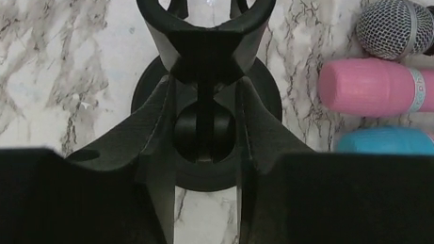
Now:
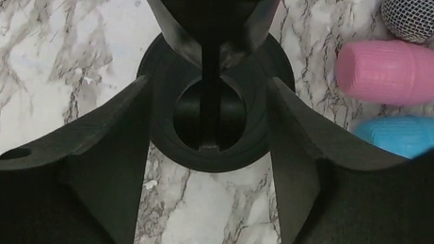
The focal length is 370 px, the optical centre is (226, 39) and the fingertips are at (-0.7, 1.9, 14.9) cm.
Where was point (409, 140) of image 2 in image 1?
[386, 149]
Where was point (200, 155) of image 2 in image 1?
[194, 175]
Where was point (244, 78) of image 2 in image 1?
[233, 99]
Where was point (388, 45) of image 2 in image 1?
[364, 62]
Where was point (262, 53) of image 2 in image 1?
[249, 75]
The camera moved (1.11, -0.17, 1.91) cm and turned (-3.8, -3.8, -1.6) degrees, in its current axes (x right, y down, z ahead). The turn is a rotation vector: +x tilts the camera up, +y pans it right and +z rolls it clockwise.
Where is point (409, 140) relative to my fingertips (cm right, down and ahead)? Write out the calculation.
Match in image 1: (386, 149)
Lens distortion: small
With the camera's turn undone = (386, 149) rotated by (3.8, 3.8, 1.6) degrees = (410, 131)
Disparity in y = 131 - 140 = -9 px, too small to triangulate
Estimated depth ≈ 23.4 cm
Right of the camera ≈ 11.7 cm
Down from the camera ≈ 6.5 cm
From the fingertips = (right, down, depth) - fingertips = (11.7, 6.5, 23.4) - (-0.7, 1.9, 14.9) = (12.4, 4.6, 8.5) cm
Between the fingers? no
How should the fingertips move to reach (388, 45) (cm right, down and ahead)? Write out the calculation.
Match in image 1: (364, 62)
Lens distortion: small
With the camera's turn undone = (364, 62) rotated by (3.8, 3.8, 1.6) degrees = (392, 42)
Disparity in x = 392 - 388 = 4 px, too small to triangulate
Estimated depth ≈ 24.6 cm
Right of the camera = (x - centre x) * depth / focal length = (388 - 226) * 24.6 / 370 = 10.8 cm
Down from the camera = (y - centre y) * depth / focal length = (45 - 39) * 24.6 / 370 = 0.4 cm
From the fingertips = (right, down, depth) - fingertips = (10.8, 0.4, 24.6) - (-0.7, 1.9, 14.9) = (11.5, -1.5, 9.7) cm
Between the fingers? no
